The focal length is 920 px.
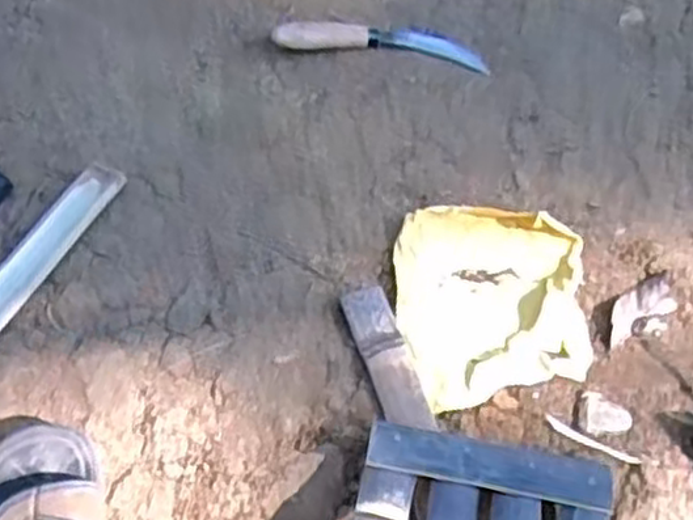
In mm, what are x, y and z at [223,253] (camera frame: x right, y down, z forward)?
(-103, -5, 779)

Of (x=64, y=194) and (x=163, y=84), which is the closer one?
(x=64, y=194)

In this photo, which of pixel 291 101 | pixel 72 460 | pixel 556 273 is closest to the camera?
pixel 72 460

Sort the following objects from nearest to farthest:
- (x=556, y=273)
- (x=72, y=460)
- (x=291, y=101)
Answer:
(x=72, y=460), (x=556, y=273), (x=291, y=101)

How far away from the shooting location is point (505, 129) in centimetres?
83.4

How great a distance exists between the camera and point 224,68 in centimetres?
88.5

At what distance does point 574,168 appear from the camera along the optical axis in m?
0.82

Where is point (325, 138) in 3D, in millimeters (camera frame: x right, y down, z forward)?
(-19, -110, 838)

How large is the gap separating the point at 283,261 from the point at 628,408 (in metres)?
0.30

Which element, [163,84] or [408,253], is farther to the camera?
[163,84]

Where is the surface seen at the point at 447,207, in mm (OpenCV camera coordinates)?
(86, -44, 784)

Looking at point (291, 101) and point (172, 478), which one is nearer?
point (172, 478)

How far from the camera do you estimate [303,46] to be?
86.8 cm

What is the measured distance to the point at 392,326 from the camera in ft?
2.39

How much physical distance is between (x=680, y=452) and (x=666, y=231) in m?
0.20

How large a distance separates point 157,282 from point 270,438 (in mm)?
166

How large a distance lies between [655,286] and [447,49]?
300 mm

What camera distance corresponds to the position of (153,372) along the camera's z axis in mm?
720

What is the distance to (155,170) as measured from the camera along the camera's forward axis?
0.83 meters

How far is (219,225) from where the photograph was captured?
0.79 metres

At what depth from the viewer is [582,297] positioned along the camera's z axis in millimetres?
766

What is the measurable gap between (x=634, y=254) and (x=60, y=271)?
0.48 metres

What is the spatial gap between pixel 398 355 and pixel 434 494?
12.1 centimetres
